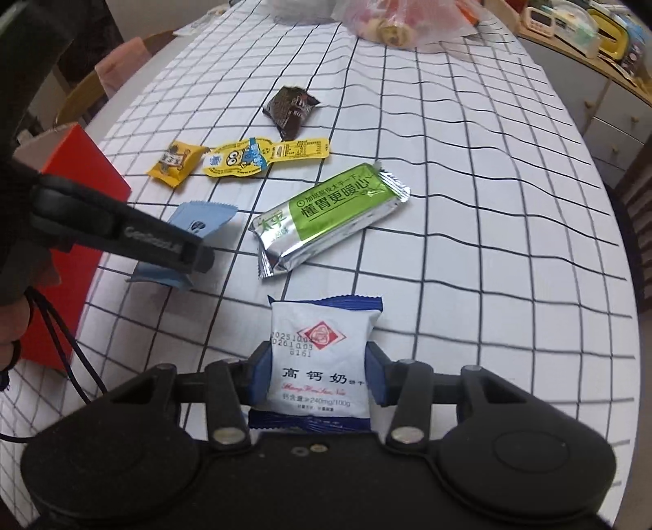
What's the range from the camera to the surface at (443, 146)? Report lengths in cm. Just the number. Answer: 25.6
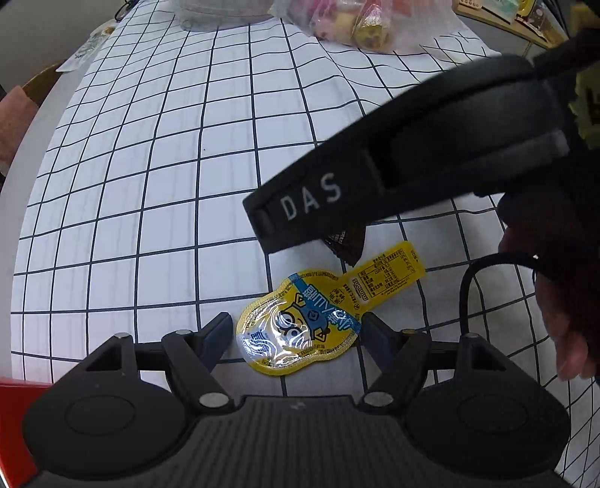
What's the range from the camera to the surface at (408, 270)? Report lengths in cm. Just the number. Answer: 16.2
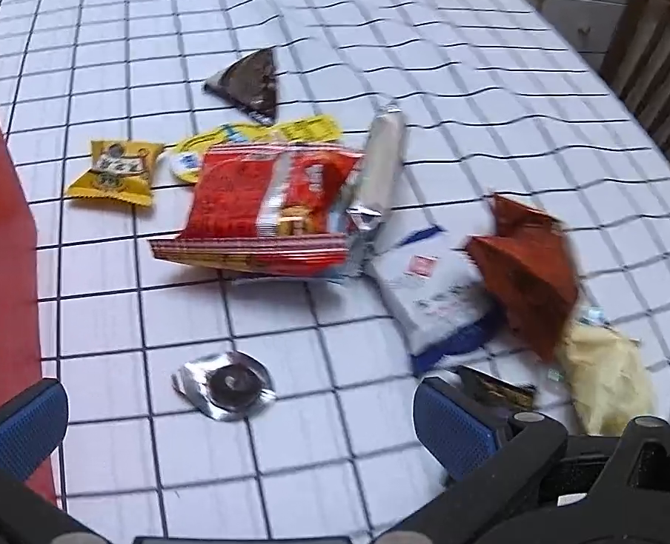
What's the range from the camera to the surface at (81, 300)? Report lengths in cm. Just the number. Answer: 28.7
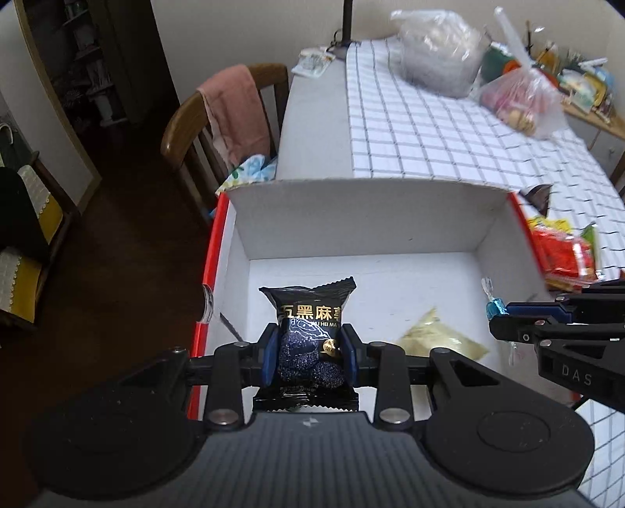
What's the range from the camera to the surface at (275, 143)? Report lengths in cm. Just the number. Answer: 79.3
